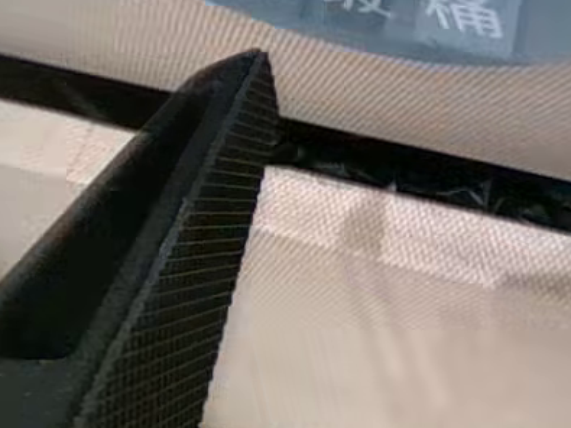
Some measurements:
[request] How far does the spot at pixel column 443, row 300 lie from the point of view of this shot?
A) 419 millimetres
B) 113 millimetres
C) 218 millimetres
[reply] C
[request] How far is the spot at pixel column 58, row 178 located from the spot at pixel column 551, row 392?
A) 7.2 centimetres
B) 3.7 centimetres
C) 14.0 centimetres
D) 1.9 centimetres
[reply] C
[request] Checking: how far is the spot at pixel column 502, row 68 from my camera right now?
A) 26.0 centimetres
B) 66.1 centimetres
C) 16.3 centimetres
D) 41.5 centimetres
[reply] C
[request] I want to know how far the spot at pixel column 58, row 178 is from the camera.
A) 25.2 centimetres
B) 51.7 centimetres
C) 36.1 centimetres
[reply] A
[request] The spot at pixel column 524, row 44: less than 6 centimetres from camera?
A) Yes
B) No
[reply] B
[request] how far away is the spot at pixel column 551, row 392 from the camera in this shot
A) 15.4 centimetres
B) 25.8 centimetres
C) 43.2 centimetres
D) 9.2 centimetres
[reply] B
